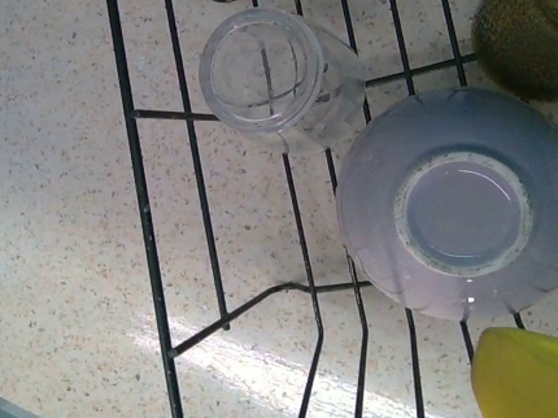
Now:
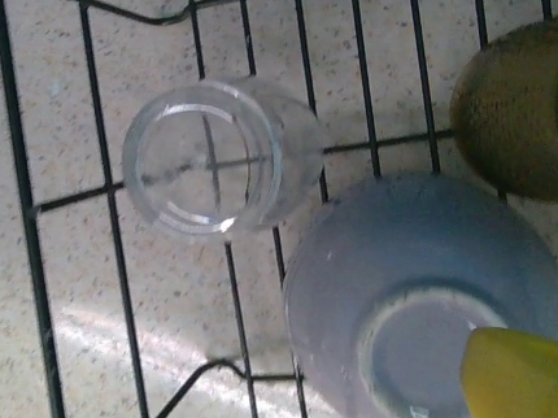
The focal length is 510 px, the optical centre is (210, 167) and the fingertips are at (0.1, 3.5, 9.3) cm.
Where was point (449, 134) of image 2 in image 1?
[473, 57]
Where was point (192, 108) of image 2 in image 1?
[251, 23]
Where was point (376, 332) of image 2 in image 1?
[409, 195]
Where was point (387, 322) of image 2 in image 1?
[417, 185]
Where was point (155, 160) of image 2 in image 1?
[224, 74]
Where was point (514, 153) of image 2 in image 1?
[515, 42]
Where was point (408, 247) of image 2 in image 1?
[432, 128]
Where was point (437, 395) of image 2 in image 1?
[467, 246]
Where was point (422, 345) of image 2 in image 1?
[448, 202]
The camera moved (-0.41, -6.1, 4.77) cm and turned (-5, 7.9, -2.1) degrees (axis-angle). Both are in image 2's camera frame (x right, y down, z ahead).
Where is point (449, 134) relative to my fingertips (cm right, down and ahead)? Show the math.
In image 1: (473, 57)
Lens distortion: small
Without the rotation = (473, 57) rotated by (5, -7.9, 2.1) degrees = (398, 26)
Shift in y = 26 - 134 = -108 px
Pixels from centre = 26 - 167 = -141 px
Depth = (focal length * move down - pixels from centre * move ahead) / shift = (510 * (-6.1) - (-141) * 4.77) / (-108) = (-3111 - (-672.57)) / (-108) = -2438.43 / (-108) = 22.6 cm
Right of the camera = (x - centre x) * depth / focal length = (449 - 210) * 22.6 / 510 = 10.6 cm
Down from the camera = (y - centre y) * depth / focal length = (134 - 167) * 22.6 / 510 = -1.5 cm
From the fingertips = (right, down, depth) - fingertips = (10.6, -1.5, 22.6) - (0.1, 3.5, 9.3) = (10.5, -5.0, 13.3) cm
Between the fingers? no
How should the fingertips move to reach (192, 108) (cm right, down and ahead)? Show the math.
In image 1: (251, 23)
Lens distortion: small
Without the rotation = (251, 23) rotated by (5, -7.9, 2.1) degrees = (187, -26)
Shift in y = -26 - 108 = -134 px
Pixels from centre = -26 - 167 = -193 px
Depth = (focal length * move down - pixels from centre * move ahead) / shift = (510 * (-6.1) - (-193) * 4.77) / (-134) = (-3111 - (-920.61)) / (-134) = -2190.39 / (-134) = 16.3 cm
Right of the camera = (x - centre x) * depth / focal length = (192 - 210) * 16.3 / 510 = -0.6 cm
Down from the camera = (y - centre y) * depth / focal length = (108 - 167) * 16.3 / 510 = -1.9 cm
From the fingertips = (right, down, depth) - fingertips = (-0.6, -1.9, 16.3) - (0.1, 3.5, 9.3) = (-0.7, -5.4, 7.0) cm
Between the fingers? no
